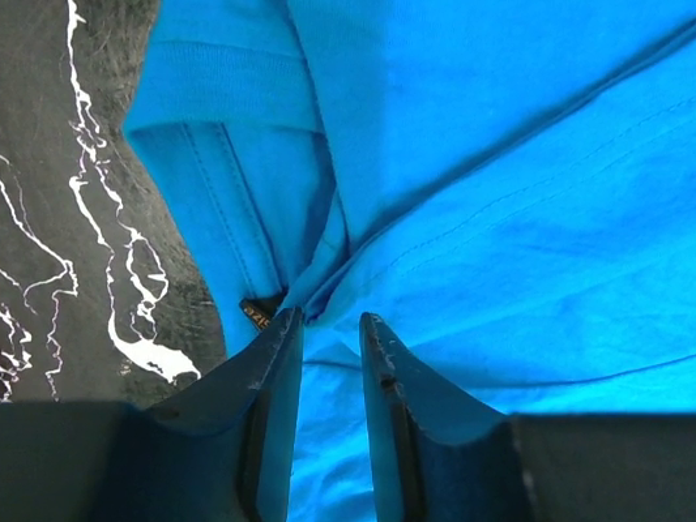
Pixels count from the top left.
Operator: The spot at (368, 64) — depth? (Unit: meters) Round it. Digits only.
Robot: 0.12
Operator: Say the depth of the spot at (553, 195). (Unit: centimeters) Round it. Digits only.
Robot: 14
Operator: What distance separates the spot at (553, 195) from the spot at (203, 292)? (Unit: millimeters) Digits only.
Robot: 109
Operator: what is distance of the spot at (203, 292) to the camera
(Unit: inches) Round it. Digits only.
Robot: 6
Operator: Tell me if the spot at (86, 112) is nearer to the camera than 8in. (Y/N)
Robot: Y
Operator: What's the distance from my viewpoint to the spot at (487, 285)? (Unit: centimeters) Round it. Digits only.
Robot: 15
